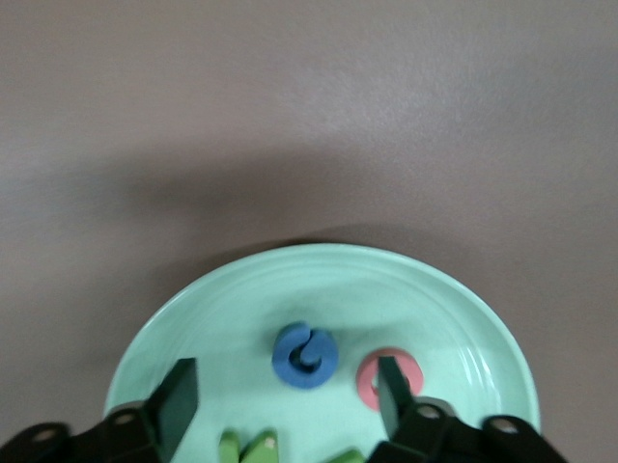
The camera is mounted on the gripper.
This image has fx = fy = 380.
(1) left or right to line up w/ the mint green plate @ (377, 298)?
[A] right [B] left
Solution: A
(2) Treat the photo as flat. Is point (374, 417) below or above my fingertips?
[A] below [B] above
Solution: A
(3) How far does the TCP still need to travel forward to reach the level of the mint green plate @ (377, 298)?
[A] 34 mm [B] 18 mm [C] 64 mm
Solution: B
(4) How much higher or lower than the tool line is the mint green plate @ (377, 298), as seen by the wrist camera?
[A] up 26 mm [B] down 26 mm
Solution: A
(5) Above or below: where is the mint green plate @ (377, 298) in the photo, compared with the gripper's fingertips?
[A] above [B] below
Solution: A
